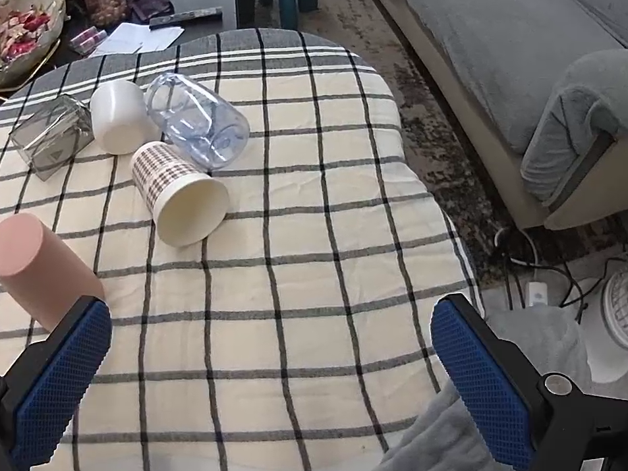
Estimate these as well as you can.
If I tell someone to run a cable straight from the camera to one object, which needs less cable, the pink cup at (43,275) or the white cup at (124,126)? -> the pink cup
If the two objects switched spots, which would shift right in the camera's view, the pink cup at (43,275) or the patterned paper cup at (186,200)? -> the pink cup
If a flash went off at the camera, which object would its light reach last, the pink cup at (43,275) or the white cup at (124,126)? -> the white cup
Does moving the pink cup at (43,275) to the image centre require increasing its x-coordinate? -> yes
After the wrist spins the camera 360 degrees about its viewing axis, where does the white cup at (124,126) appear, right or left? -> left
